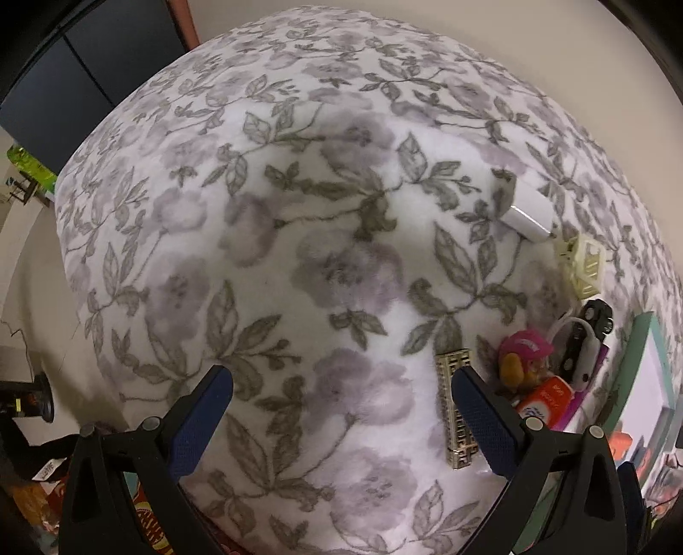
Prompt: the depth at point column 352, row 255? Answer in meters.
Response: 0.175 m

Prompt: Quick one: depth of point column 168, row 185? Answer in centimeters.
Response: 19.7 cm

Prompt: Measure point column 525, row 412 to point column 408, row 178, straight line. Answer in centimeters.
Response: 18.6 cm

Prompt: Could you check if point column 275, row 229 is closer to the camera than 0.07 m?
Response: no

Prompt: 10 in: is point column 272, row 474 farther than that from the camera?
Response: no

